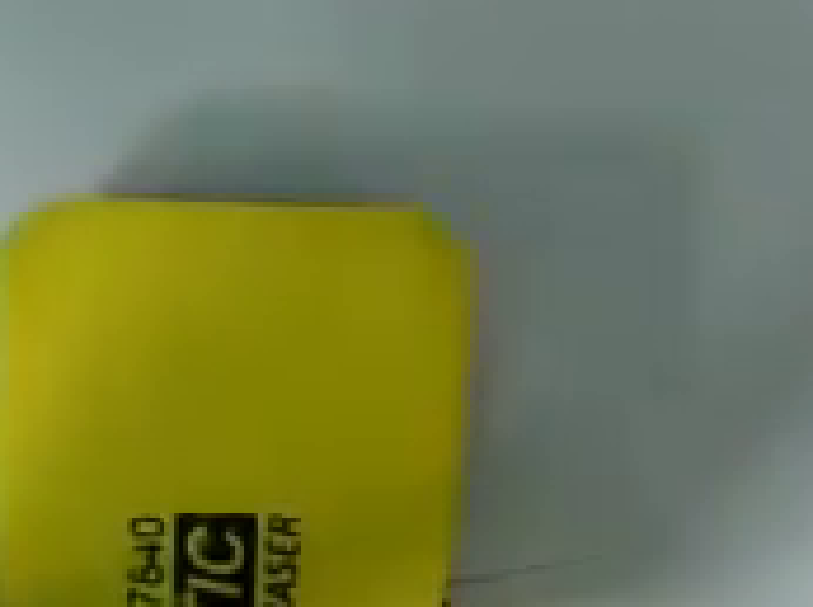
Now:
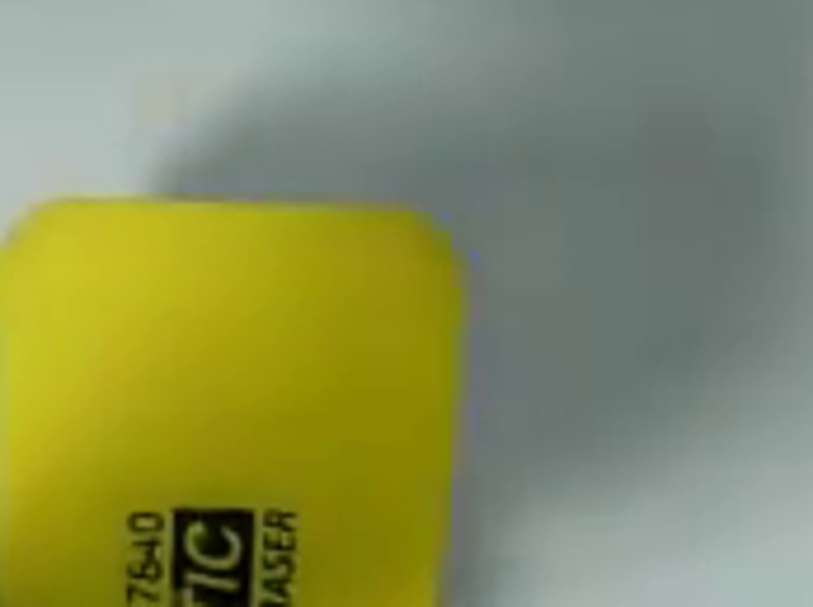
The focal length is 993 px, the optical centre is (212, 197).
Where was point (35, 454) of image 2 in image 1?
moved
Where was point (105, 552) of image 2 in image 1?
moved
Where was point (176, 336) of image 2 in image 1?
moved
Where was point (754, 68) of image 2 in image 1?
out of view
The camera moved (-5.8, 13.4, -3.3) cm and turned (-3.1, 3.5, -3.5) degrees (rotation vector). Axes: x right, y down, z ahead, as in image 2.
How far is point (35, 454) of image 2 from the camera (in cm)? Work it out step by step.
In image 1: it moved, so can't triangulate
Depth by eye ~ 9.3 cm
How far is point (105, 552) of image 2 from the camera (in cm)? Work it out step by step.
In image 1: it moved, so can't triangulate
Depth by eye ~ 9.2 cm
